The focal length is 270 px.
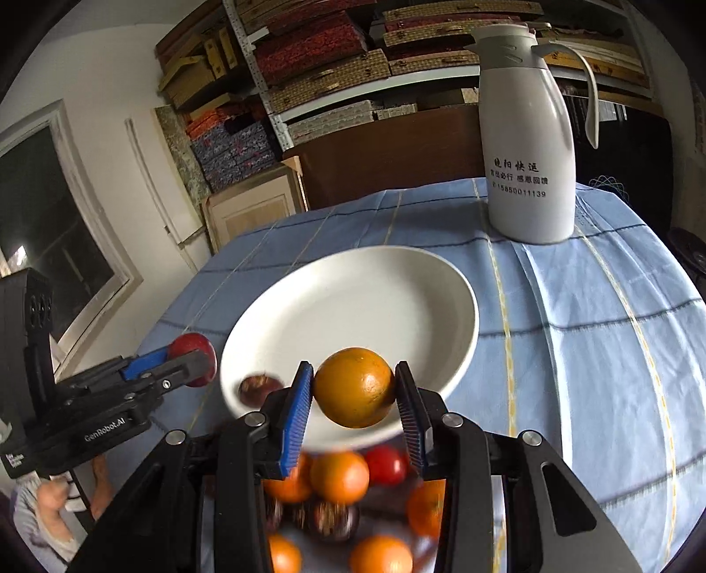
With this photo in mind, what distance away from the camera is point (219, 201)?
1.271 m

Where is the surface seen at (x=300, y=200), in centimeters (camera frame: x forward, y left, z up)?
(114.9, 24.6, 44.8)

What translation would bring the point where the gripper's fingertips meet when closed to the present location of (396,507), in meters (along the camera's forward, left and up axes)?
(0.013, -0.027, -0.103)

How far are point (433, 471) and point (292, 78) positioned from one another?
1284 millimetres

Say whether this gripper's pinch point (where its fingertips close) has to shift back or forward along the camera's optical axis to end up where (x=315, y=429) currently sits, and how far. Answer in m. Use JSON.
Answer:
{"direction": "forward", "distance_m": 0.066}

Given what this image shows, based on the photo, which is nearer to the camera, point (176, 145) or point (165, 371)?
point (165, 371)

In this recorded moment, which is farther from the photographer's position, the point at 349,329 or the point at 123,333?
the point at 123,333

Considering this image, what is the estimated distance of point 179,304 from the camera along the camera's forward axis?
48.5 cm

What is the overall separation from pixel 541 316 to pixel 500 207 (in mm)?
177

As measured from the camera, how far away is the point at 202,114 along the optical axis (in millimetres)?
1086

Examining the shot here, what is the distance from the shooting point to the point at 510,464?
0.062 meters

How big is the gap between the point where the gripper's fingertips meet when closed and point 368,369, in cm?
2.3

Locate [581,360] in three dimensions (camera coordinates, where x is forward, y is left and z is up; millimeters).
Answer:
(168, -194, -51)

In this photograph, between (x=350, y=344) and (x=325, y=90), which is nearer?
(x=350, y=344)

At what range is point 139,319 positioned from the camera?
1.009m

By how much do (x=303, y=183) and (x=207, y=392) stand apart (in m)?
1.079

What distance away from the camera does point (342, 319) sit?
29.8cm

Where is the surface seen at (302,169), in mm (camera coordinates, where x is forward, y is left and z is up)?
(1130, 243, 604)

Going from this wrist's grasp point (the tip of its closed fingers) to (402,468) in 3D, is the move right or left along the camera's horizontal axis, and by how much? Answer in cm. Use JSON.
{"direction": "right", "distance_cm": 2.9}

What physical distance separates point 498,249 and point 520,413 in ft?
0.740

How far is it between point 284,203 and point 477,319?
3.829 ft

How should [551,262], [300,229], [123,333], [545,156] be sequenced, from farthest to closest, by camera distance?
[123,333]
[300,229]
[551,262]
[545,156]

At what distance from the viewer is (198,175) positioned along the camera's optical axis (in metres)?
1.299

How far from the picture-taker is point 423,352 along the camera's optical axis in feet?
0.757

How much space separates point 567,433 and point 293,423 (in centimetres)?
18.9

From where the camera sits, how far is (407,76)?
779mm

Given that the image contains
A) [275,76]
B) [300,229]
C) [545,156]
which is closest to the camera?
[545,156]
